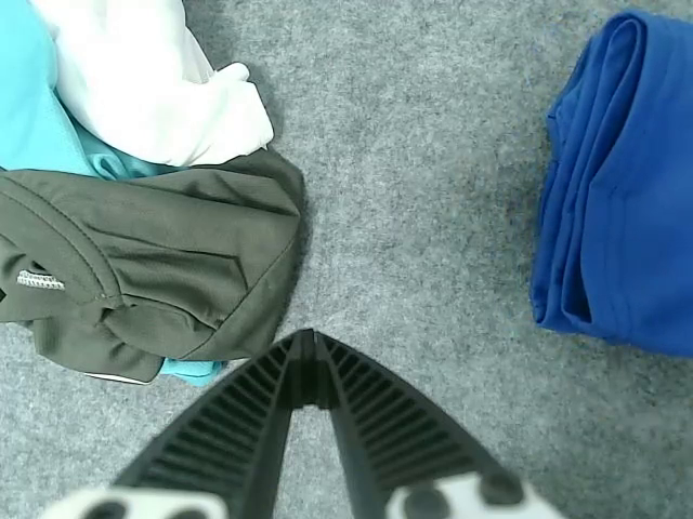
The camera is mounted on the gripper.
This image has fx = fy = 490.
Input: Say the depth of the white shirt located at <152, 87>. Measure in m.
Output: roughly 0.228 m
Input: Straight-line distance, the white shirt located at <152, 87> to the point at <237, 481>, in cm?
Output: roughly 20.4 cm
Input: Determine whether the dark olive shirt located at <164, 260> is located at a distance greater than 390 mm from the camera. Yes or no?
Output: no
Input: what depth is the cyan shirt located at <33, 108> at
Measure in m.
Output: roughly 0.215 m
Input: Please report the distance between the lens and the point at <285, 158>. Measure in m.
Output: roughly 0.263 m
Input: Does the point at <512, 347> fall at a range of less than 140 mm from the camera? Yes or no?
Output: no
